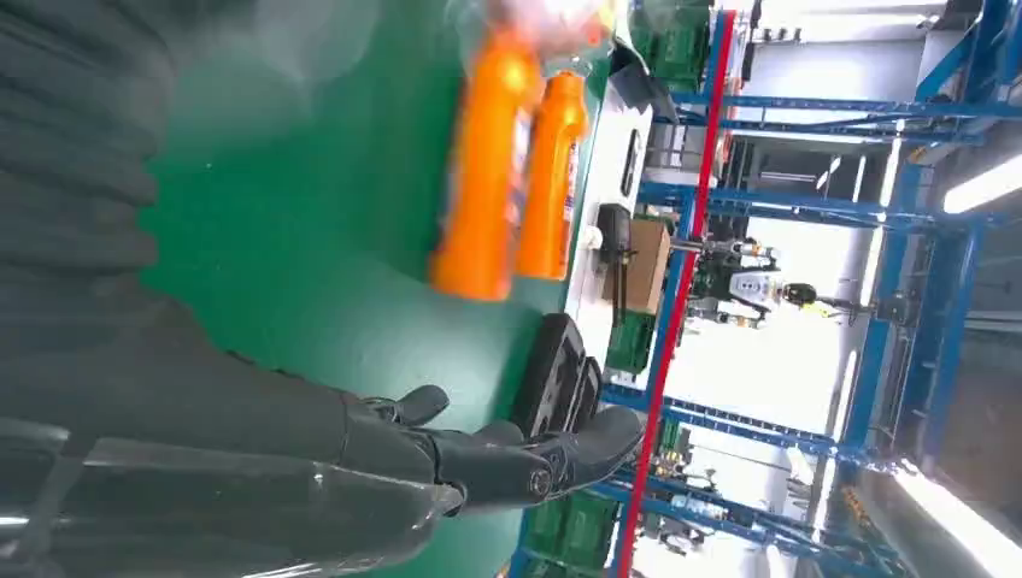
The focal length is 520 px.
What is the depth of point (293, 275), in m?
0.352
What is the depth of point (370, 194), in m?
0.412
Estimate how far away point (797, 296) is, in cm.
365.0
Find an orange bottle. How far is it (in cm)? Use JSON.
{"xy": [541, 261], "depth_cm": 64.6}
